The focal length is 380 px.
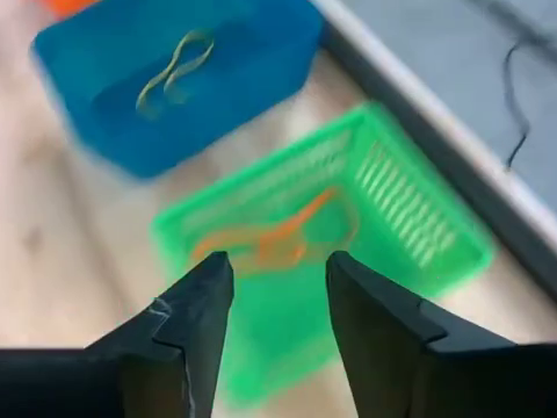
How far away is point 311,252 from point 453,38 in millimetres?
1436

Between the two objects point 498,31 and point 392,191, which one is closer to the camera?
point 392,191

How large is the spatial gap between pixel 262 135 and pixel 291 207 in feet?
0.218

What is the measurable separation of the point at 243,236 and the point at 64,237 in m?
0.137

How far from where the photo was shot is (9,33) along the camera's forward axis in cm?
35.4

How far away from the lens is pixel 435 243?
229mm

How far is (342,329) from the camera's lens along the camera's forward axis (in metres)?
0.094

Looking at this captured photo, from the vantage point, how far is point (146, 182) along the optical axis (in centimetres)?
28.4

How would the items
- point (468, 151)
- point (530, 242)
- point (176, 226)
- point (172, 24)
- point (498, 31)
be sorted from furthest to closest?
point (498, 31)
point (172, 24)
point (468, 151)
point (530, 242)
point (176, 226)

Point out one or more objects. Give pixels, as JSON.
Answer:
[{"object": "orange rubber band", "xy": [268, 243]}]

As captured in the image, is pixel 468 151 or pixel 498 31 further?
pixel 498 31

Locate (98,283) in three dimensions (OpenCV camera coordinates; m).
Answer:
(-0.127, 0.053, 0.257)

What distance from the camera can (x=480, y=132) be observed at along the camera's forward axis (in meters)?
1.236

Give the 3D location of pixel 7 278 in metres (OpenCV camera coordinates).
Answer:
(-0.198, 0.051, 0.260)

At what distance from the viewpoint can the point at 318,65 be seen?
317 mm

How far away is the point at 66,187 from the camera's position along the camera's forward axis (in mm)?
286

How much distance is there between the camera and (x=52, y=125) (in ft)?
1.014

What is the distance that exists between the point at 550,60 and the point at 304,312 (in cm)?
152.4
